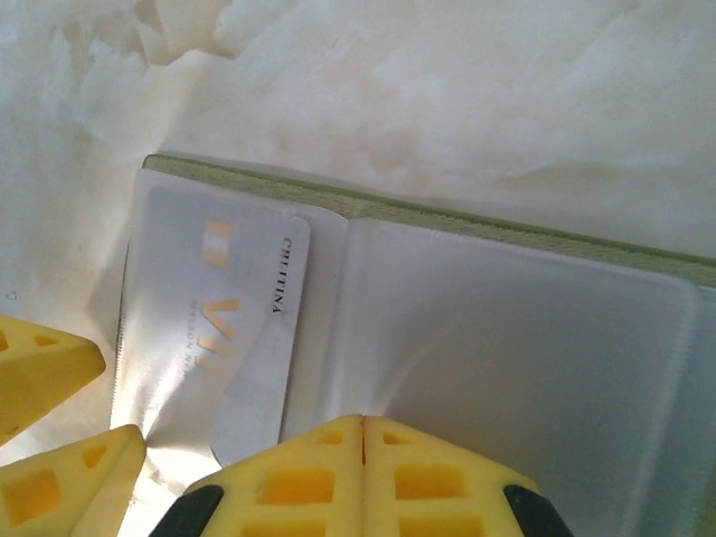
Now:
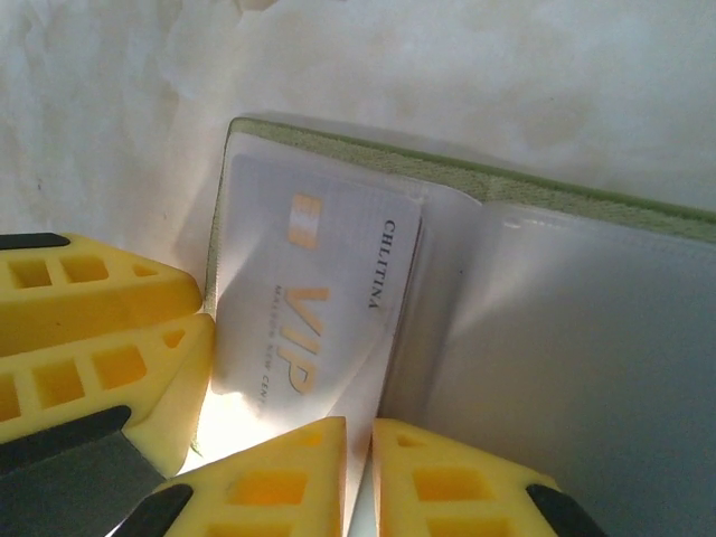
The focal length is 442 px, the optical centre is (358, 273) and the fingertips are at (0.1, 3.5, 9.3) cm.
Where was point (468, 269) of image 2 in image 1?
[343, 274]
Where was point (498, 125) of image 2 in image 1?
[353, 157]
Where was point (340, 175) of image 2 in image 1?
[243, 202]
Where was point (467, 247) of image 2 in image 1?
[339, 256]
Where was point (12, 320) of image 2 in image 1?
out of view
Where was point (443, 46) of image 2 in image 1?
[309, 96]
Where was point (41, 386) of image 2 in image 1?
out of view
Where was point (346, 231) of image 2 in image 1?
[252, 249]
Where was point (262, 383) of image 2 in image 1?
[181, 391]
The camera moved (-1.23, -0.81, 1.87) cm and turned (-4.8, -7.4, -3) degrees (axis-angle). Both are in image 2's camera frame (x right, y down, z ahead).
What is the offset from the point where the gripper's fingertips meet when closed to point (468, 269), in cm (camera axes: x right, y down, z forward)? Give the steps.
In image 1: (343, 274)
Lens distortion: small
With the camera's turn undone = (343, 274) rotated by (4.8, 7.4, 3) degrees = (401, 237)
Disparity in x = 401 - 468 = -67 px
Pixels from centre = 401 - 358 = 43 px
Depth = (focal length * move right - pixels from centre * move ahead) / disparity = (442 * (-1.23) - 43 * 1.87) / (-67) = (-543.66 - 80.41) / (-67) = -624.07 / (-67) = 9.3 cm
Right of the camera = (x - centre x) * depth / focal length = (468 - 358) * 9.3 / 442 = 2.3 cm
Down from the camera = (y - centre y) * depth / focal length = (269 - 273) * 9.3 / 442 = -0.1 cm
Offset = (right, down, depth) - fingertips = (2.3, -0.1, 9.3) - (0.1, 3.5, 9.3) = (2.2, -3.6, 0.0) cm
Between the fingers? no
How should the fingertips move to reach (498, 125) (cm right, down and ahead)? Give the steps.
In image 1: (353, 157)
Lens distortion: small
With the camera's turn undone = (353, 157) rotated by (4.8, 7.4, 3) degrees = (418, 117)
Disparity in x = 418 - 498 = -80 px
Pixels from centre = 418 - 358 = 60 px
Depth = (focal length * move right - pixels from centre * move ahead) / disparity = (442 * (-1.23) - 60 * 1.87) / (-80) = (-543.66 - 112.2) / (-80) = -655.86 / (-80) = 8.2 cm
Right of the camera = (x - centre x) * depth / focal length = (498 - 358) * 8.2 / 442 = 2.6 cm
Down from the camera = (y - centre y) * depth / focal length = (125 - 273) * 8.2 / 442 = -2.7 cm
Offset = (right, down, depth) - fingertips = (2.6, -2.7, 8.2) - (0.1, 3.5, 9.3) = (2.5, -6.2, -1.1) cm
Between the fingers? no
